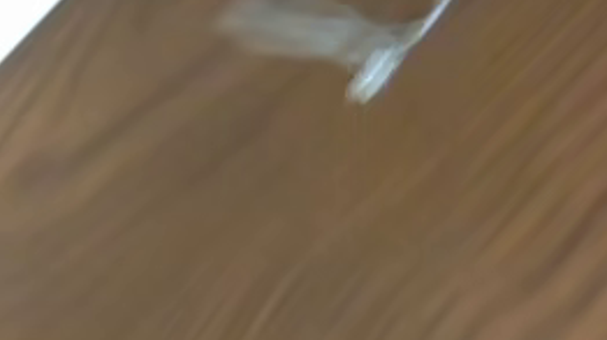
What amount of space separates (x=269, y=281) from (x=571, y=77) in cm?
17.8

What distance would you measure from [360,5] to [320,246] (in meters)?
0.134

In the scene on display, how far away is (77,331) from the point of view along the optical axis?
1.362ft

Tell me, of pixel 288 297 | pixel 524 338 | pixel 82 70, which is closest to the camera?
pixel 524 338

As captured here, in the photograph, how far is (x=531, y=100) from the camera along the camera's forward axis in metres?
0.401

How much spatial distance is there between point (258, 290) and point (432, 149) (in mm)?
115

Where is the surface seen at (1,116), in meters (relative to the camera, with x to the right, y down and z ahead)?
(-0.194, -0.036, 0.463)

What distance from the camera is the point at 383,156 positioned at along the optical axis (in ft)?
1.339

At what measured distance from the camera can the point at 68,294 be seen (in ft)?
1.387

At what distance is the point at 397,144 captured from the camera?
16.06 inches

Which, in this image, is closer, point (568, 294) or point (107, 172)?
point (568, 294)

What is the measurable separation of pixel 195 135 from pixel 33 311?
14.3 cm

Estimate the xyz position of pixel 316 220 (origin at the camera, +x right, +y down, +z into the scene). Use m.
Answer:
(0.005, 0.027, 0.406)

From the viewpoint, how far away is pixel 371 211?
1.317 ft

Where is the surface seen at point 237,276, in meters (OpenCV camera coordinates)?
(-0.036, 0.058, 0.406)

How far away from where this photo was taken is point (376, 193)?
1.324 ft

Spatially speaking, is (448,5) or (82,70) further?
(82,70)

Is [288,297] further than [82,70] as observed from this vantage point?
No

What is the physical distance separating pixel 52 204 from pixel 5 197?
1.35 inches

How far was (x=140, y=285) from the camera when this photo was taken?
416 mm

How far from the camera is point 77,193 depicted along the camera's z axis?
0.438 metres

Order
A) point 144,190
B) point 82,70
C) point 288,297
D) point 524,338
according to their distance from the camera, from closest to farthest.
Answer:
point 524,338 < point 288,297 < point 144,190 < point 82,70

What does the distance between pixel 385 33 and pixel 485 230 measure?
118 millimetres
